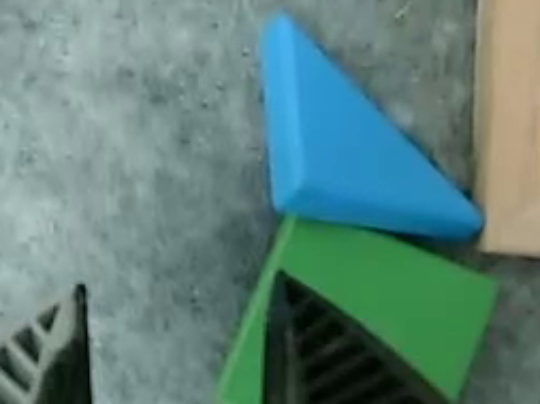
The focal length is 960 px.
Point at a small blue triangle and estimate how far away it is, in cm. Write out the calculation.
Position in the image: (342, 165)
Endpoints: (286, 212), (384, 116)
Size in pixels = √((384 − 286)² + (212 − 116)²) = 137 px
Actual size ≈ 2.2 cm
Depth = focal length × actual size ÷ size in pixels = 960 × 2.2 ÷ 137 = 15.4 cm
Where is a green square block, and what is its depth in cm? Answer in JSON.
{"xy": [417, 300], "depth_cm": 15.1}
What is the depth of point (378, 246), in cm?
15.1
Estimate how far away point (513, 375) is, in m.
0.161
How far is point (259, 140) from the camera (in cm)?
16.5
